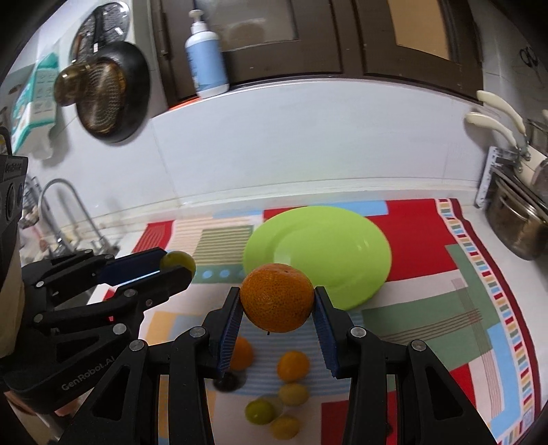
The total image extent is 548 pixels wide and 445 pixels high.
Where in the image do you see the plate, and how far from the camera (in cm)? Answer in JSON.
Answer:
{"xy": [318, 253], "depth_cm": 31.1}

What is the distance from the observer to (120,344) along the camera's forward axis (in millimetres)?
60

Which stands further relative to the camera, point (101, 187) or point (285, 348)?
point (101, 187)

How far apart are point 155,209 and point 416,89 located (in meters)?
0.597

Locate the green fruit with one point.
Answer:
(177, 261)

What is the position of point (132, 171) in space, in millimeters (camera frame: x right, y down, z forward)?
(-322, -142, 370)

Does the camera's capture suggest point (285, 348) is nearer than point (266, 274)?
No

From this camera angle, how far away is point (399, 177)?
356mm

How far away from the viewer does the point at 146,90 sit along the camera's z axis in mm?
251

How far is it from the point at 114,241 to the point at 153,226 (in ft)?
0.521

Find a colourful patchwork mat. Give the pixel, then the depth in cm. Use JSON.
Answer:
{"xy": [445, 291], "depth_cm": 22.0}

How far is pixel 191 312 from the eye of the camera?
10.37 inches

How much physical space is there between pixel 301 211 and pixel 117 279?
0.313 meters

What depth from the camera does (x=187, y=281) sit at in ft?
0.431

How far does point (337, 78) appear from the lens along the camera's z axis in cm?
29.5

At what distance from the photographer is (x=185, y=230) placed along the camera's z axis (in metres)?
0.408

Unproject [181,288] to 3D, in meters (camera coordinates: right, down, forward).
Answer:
(-0.063, 0.034, 0.125)

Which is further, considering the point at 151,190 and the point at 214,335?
the point at 151,190

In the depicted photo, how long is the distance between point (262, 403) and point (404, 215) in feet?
1.224

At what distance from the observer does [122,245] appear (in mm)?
422
